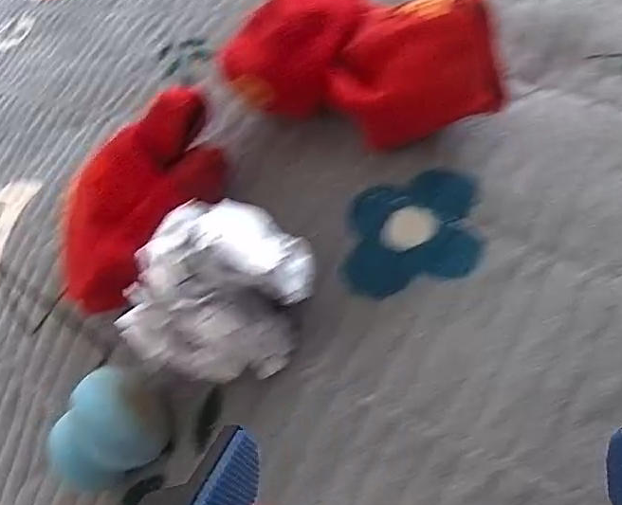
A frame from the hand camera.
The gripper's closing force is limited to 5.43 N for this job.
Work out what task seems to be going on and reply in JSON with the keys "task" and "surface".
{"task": "picking up or sorting loose items", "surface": "grey quilted cloth"}
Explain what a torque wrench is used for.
A torque wrench is used to tighten a bolt or nut to a chosen torque.
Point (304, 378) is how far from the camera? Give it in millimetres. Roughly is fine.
206 millimeters
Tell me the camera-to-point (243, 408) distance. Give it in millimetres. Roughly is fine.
212 millimeters
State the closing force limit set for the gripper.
The gripper's closing force is limited to 5.43 N.
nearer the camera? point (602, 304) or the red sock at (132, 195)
Point (602, 304)
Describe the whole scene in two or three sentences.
Two bunched-up red fabric items, a crumpled whitish-silver ball and a rounded light blue object lie on a grey quilted cloth. The cloth has a printed blue flower with a pale centre. Blue gripper tips show at the bottom and right edges of the view.
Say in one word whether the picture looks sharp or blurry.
Blurry
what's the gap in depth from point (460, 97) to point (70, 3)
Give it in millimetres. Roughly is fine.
190 millimeters
